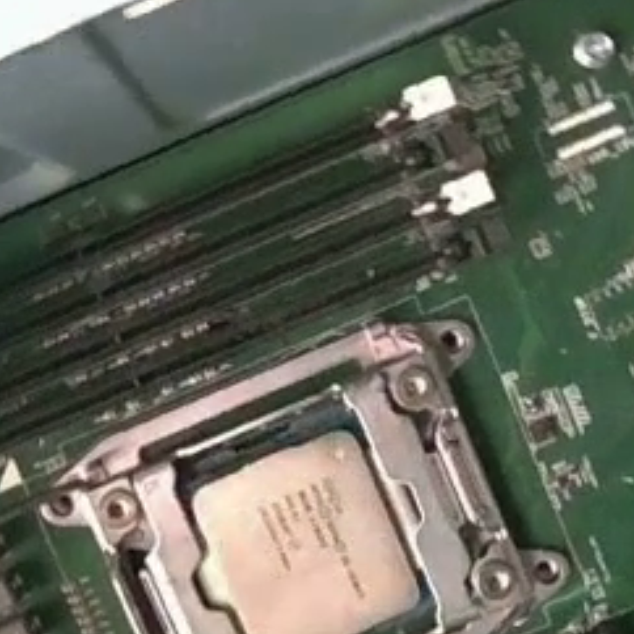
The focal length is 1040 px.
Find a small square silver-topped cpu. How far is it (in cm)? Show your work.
Location: (302, 551)
Edge pixels: (202, 590), (389, 513)
Size in the image = √((389 - 202)² + (590 - 513)²) = 202 px
True size ≈ 4.4 cm
Depth = focal length · true size / size in the image = 1040 · 4.4 / 202 = 22.7 cm
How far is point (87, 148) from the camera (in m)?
0.20
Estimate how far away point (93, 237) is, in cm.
23.0
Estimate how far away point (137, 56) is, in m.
0.15
